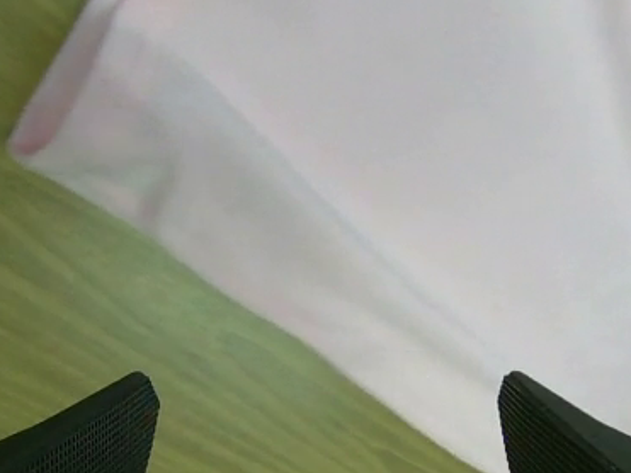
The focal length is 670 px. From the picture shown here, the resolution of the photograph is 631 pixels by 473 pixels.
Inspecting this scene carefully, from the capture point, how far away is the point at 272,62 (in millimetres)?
242

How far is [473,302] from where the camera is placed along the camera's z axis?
12.46 inches

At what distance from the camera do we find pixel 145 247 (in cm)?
25.2

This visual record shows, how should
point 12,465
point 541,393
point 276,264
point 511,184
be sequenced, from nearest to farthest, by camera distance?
point 12,465
point 541,393
point 276,264
point 511,184

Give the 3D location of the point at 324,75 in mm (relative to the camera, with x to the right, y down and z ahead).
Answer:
(3, -58, 250)

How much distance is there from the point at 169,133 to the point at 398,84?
3.49 inches

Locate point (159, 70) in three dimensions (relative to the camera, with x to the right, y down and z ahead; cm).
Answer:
(-5.2, -5.4, 23.1)

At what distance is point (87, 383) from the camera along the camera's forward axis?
10.41 inches

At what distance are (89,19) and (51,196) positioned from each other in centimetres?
5.9

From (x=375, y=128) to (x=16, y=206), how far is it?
0.435ft

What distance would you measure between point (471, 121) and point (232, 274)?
117 millimetres

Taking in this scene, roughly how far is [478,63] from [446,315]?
0.377 ft

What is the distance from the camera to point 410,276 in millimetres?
298

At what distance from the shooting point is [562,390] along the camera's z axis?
36.5 centimetres

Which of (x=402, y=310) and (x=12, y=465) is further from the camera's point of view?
(x=402, y=310)

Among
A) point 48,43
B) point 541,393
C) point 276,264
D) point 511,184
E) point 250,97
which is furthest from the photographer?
point 511,184

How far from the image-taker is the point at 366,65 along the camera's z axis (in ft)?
0.83

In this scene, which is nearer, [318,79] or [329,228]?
[318,79]

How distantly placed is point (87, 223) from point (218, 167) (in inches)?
1.99

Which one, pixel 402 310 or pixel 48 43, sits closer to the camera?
pixel 48 43

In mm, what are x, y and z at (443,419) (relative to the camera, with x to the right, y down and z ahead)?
(67, 96, 340)

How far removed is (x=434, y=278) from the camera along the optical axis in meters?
0.30

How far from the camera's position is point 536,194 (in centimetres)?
30.4
